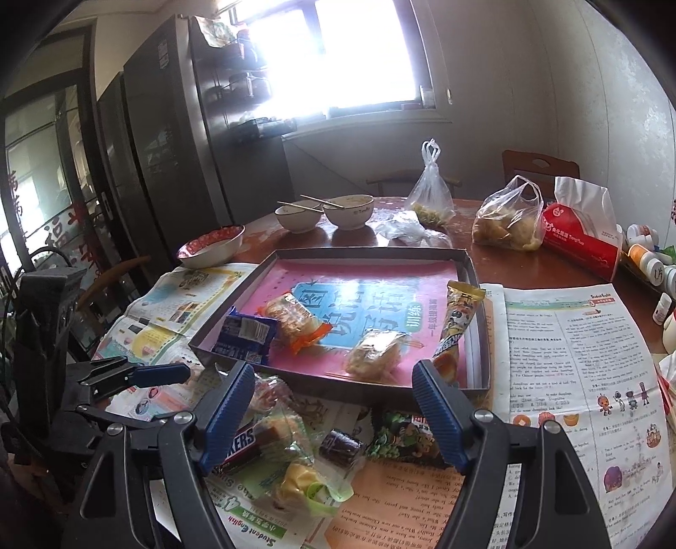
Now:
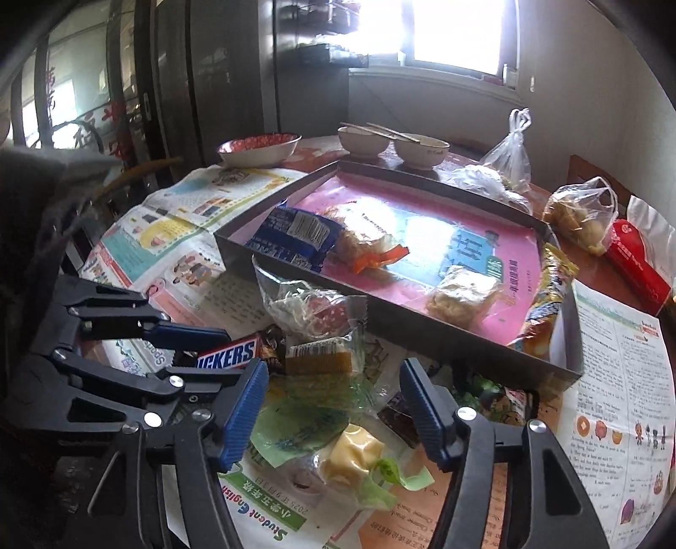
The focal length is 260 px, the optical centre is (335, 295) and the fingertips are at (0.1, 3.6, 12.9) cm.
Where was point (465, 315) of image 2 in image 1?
[374, 369]
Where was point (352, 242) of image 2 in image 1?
[286, 331]
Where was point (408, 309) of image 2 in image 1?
[328, 378]
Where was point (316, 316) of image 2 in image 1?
[262, 397]
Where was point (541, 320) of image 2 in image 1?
[441, 355]
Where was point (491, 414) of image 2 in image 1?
[403, 438]
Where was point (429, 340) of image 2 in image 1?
[354, 393]
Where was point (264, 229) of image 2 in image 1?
[222, 335]
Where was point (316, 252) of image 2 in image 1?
[262, 346]
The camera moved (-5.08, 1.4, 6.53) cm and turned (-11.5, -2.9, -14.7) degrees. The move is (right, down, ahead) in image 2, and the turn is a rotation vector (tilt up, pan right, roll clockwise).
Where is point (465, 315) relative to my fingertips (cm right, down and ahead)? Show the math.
In image 1: (374, 369)
Lens distortion: too large to triangulate
Depth by eye ≈ 14.5 cm
Right of the camera ≈ 8.0 cm
Down from the camera ≈ 1.2 cm
From the fingertips = (right, down, depth) - fingertips = (8.0, 1.2, 14.5) - (0.1, 3.6, 12.9) = (7.9, -2.4, 1.6) cm
Would the fingertips close on that exact spot? no
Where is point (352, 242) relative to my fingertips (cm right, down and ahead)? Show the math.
In image 1: (286, 331)
Lens distortion: small
With the camera's turn undone = (286, 331) rotated by (11.5, 2.9, 14.7) degrees = (299, 267)
Disparity in x = 299 - 352 = -53 px
Pixels from centre = 299 - 335 = -36 px
Depth = (focal length × move right - pixels from centre × move ahead) / disparity = (260 × (-5.08) - (-36) × 6.53) / (-53) = (-1320.8 - (-235.08)) / (-53) = -1085.72 / (-53) = 20.5 cm
Right of the camera ≈ 1.4 cm
Down from the camera ≈ -4.3 cm
From the fingertips = (right, down, depth) - fingertips = (1.4, -4.3, 20.5) - (0.1, 3.6, 12.9) = (1.3, -7.9, 7.6) cm
Would the fingertips close on that exact spot? no
